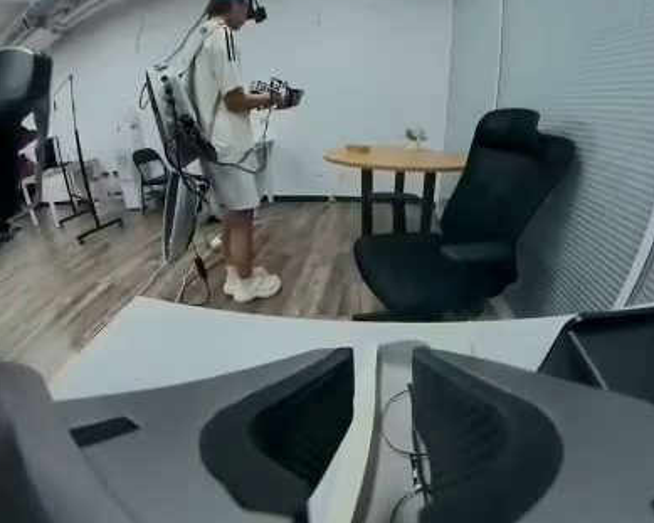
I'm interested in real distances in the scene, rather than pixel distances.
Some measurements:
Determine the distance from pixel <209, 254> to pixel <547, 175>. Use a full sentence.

The actual distance between pixel <209, 254> and pixel <547, 175> is close to 233cm.

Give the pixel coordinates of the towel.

I can't tell, because I don't see any towel.

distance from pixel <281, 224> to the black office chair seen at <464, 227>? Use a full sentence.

The distance separating pixel <281, 224> and the black office chair seen at <464, 227> is roughly 194cm.

